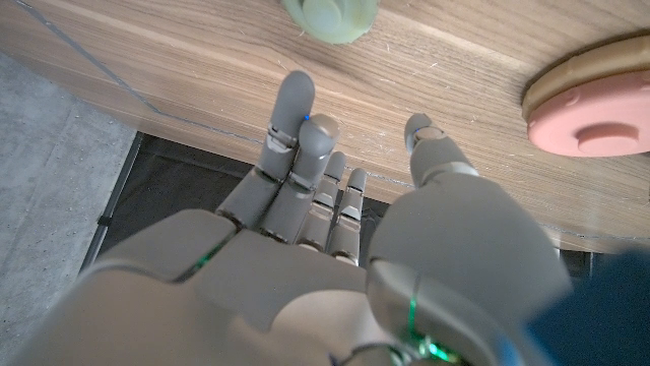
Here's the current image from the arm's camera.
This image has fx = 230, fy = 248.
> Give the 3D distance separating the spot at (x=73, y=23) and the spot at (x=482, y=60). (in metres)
0.425
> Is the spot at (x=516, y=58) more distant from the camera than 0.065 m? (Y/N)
Y
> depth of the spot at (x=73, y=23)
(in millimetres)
259
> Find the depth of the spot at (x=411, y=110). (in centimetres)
24.9
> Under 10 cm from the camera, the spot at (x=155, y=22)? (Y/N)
N
